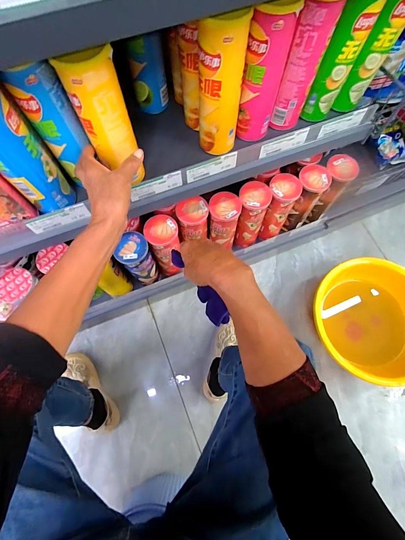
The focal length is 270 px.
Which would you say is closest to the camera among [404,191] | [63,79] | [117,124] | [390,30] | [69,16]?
[69,16]

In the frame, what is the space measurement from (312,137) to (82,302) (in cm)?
49.2

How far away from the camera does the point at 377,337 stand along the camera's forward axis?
82.7 centimetres

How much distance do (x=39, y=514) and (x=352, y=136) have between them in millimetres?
818

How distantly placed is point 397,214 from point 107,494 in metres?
1.261

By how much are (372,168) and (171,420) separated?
98.3 centimetres

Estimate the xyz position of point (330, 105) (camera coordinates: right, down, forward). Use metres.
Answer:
(0.243, -0.311, 0.509)

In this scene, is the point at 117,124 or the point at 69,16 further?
the point at 117,124

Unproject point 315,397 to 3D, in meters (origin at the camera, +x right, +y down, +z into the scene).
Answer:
(0.119, 0.135, 0.283)

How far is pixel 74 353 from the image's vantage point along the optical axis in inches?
30.63

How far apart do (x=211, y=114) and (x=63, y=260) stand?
1.055 feet

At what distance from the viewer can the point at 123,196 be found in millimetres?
351

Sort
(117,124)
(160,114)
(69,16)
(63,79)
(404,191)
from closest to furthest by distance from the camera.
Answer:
(69,16)
(63,79)
(117,124)
(160,114)
(404,191)

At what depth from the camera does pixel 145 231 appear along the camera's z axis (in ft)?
1.845

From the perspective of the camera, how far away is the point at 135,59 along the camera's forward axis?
1.497ft

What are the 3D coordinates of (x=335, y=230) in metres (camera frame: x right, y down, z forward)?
(0.467, -0.138, 0.947)

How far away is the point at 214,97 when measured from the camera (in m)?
0.402

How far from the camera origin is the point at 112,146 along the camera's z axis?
39.3 cm

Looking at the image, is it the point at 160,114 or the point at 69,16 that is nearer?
the point at 69,16

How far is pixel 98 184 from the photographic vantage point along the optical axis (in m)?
0.348

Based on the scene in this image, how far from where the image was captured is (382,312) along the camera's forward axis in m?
0.832

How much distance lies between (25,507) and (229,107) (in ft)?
2.091

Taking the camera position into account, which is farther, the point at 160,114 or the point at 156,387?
the point at 156,387
